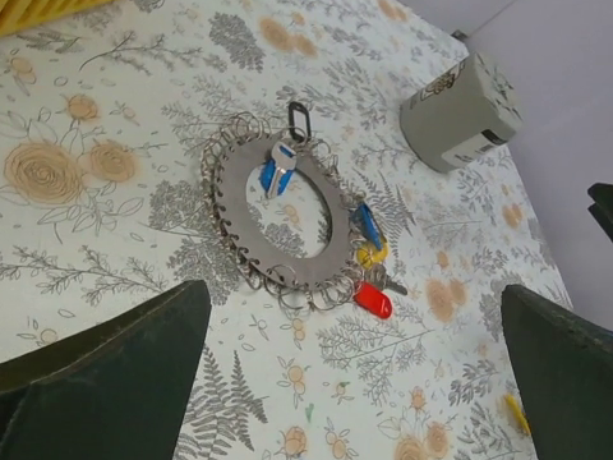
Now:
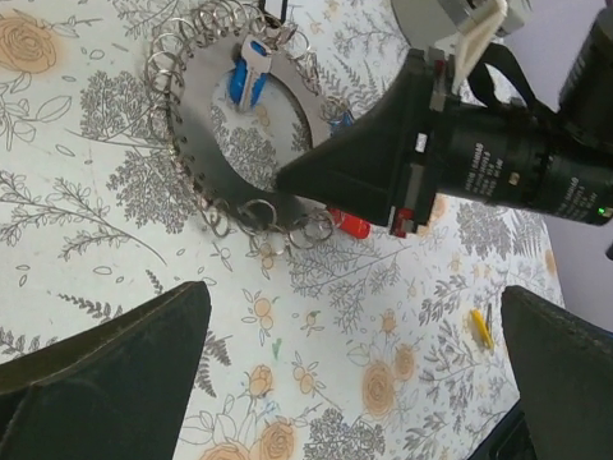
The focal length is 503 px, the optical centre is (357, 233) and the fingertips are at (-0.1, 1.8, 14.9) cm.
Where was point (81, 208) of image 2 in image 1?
[146, 281]
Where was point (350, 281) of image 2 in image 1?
[377, 357]
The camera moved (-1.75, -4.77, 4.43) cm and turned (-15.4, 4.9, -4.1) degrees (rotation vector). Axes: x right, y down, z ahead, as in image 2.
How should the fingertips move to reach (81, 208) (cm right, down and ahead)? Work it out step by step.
In image 1: (146, 281)
Lens distortion: small
Corrected for the turn = (146, 281) rotated by (15.4, -4.9, 4.1) degrees = (91, 126)
Shift in y = 126 - 208 = -82 px
Pixels from centre = 126 - 233 = -107 px
Depth = (focal length * move down - pixels from centre * move ahead) / shift = (503 * (-4.77) - (-107) * 4.43) / (-82) = (-2399.31 - (-474.01)) / (-82) = -1925.3 / (-82) = 23.5 cm
Right of the camera ≈ -13.1 cm
Down from the camera ≈ -1.2 cm
Offset = (right, down, depth) - fingertips = (-13.1, -1.2, 23.5) - (-0.1, 1.8, 14.9) = (-13.0, -3.0, 8.6) cm
Between the fingers? no
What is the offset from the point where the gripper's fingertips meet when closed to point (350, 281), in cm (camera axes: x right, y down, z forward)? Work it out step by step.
In image 1: (377, 357)
Lens distortion: small
Corrected for the turn = (377, 357) rotated by (15.4, -4.9, 4.1) degrees = (330, 219)
Shift in y = 219 - 281 = -62 px
Pixels from centre = 219 - 233 = -14 px
Depth = (focal length * move down - pixels from centre * move ahead) / shift = (503 * (-4.77) - (-14) * 4.43) / (-62) = (-2399.31 - (-62.02)) / (-62) = -2337.29 / (-62) = 37.7 cm
Right of the camera = (x - centre x) * depth / focal length = (350 - 357) * 37.7 / 503 = -0.5 cm
Down from the camera = (y - centre y) * depth / focal length = (281 - 233) * 37.7 / 503 = 3.6 cm
Offset = (right, down, depth) - fingertips = (-0.5, 3.6, 37.7) - (-0.1, 1.8, 14.9) = (-0.4, 1.8, 22.8) cm
Between the fingers? no
